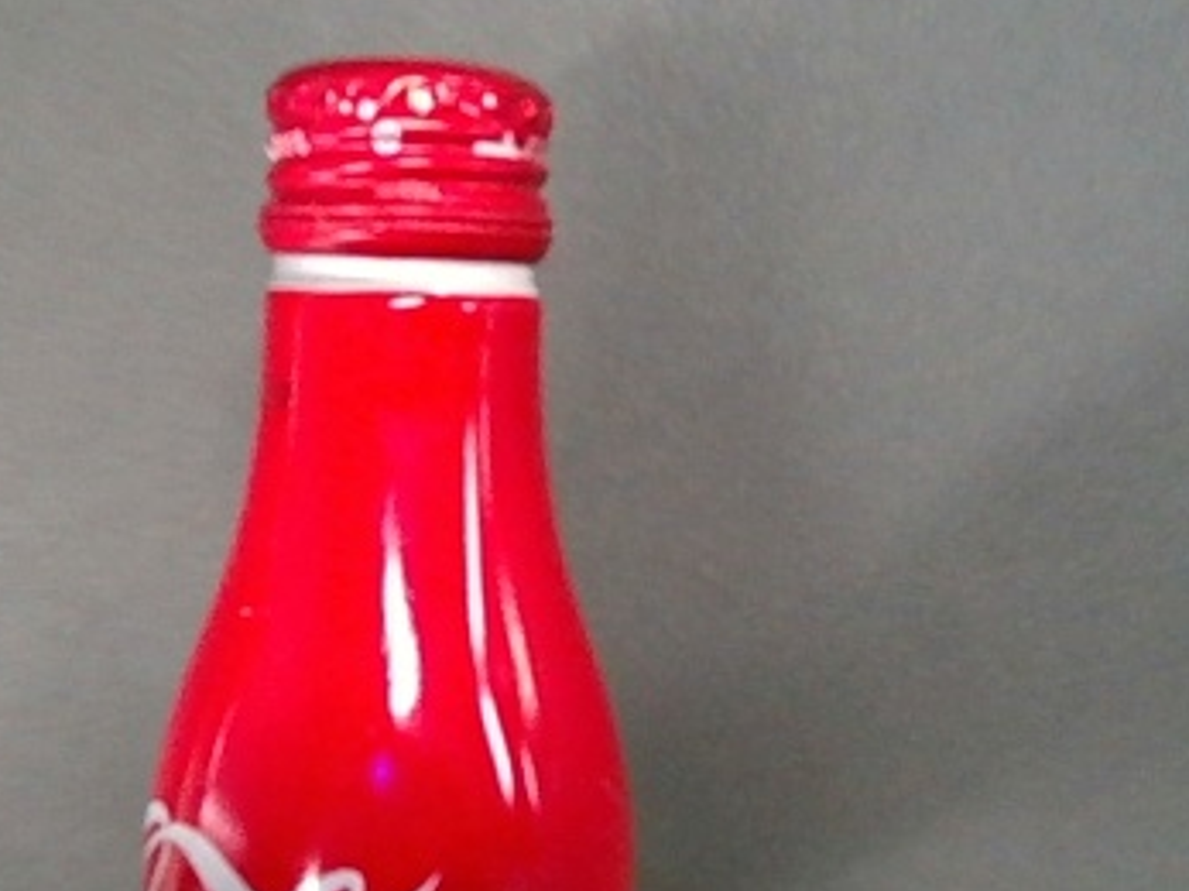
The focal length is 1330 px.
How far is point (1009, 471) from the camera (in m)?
0.183
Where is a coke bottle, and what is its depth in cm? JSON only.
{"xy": [385, 820], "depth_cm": 11.1}
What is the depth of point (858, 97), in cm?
17.7
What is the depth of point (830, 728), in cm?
18.9
